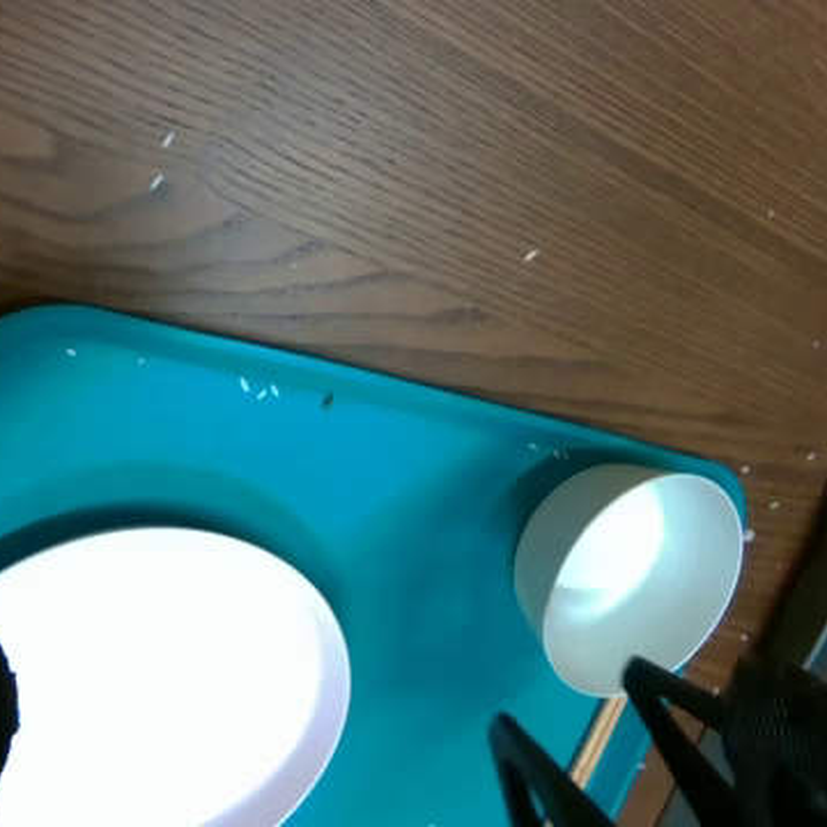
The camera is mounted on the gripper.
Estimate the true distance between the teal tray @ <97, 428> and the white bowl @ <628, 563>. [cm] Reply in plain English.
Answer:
approx 27.8 cm
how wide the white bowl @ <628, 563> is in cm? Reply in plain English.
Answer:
Around 11.4 cm across.
